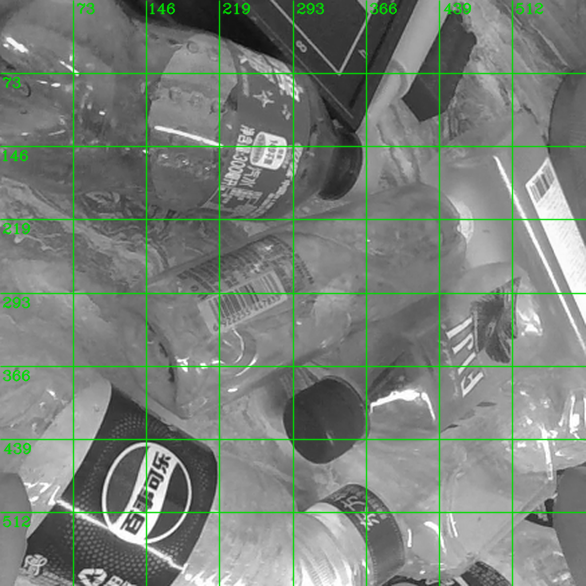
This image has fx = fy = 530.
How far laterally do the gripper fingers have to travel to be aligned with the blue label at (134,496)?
4.1 centimeters left.
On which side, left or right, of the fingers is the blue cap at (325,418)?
Right.
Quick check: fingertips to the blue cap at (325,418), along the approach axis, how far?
9.6 centimeters.
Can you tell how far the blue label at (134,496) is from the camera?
14.0 centimeters.
